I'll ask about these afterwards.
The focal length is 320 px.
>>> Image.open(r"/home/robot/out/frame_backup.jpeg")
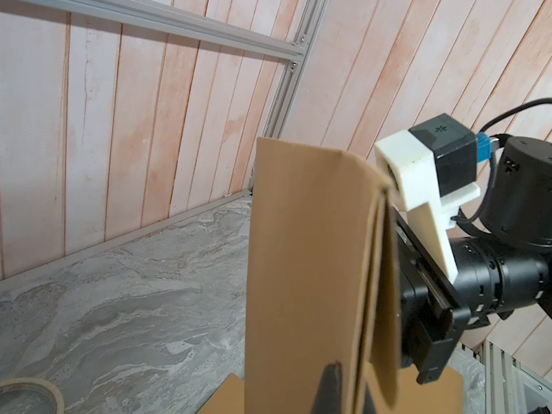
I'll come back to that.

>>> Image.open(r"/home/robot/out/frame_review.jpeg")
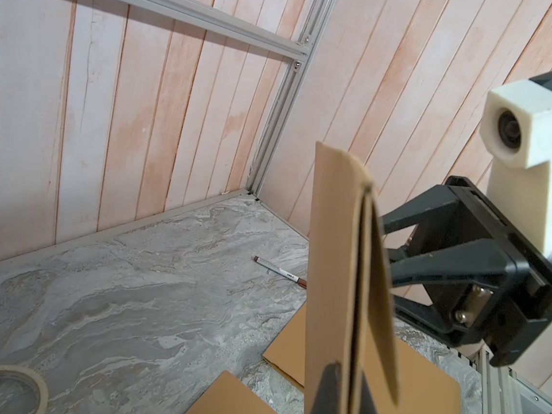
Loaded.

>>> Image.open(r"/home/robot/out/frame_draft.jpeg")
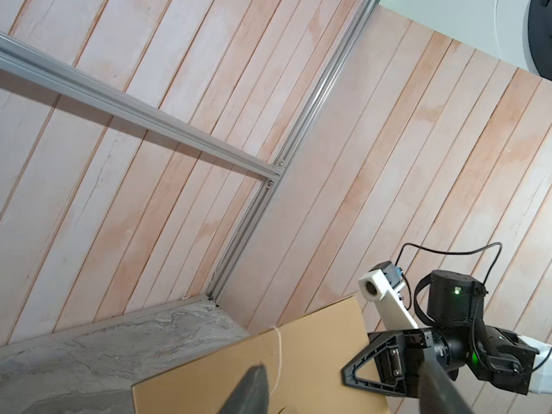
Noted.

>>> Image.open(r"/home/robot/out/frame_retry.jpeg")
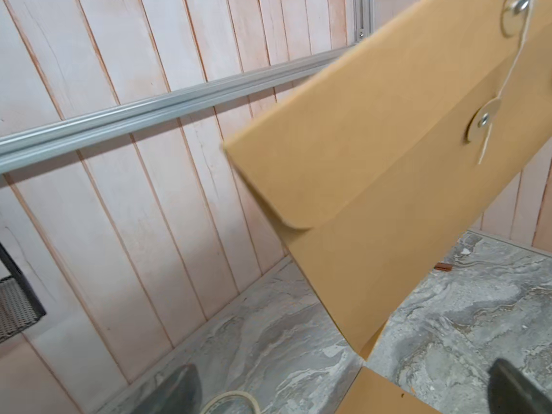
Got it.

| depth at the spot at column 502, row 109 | 5.2 inches |
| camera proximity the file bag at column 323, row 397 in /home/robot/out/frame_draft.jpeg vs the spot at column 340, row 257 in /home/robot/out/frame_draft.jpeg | The file bag at column 323, row 397 in /home/robot/out/frame_draft.jpeg |
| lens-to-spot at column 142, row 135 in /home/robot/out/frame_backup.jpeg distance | 24.3 inches |
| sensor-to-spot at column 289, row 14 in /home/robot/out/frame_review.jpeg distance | 28.0 inches |
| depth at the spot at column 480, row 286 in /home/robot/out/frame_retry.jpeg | 21.9 inches |
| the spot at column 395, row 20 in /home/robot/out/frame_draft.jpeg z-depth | 34.3 inches |
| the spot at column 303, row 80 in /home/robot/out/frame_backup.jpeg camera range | 32.6 inches |
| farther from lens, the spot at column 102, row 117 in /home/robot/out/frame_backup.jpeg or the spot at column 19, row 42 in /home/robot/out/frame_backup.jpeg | The spot at column 102, row 117 in /home/robot/out/frame_backup.jpeg |
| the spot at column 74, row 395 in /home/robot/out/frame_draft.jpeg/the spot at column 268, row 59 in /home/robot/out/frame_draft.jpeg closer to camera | The spot at column 74, row 395 in /home/robot/out/frame_draft.jpeg |
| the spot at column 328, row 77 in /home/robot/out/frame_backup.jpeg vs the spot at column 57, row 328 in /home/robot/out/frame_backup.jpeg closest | The spot at column 57, row 328 in /home/robot/out/frame_backup.jpeg |
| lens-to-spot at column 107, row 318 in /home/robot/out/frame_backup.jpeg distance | 20.8 inches |
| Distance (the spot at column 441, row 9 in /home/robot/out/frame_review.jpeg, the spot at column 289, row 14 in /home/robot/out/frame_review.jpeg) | 13.1 inches |
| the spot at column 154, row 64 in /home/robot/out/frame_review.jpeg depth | 22.1 inches |
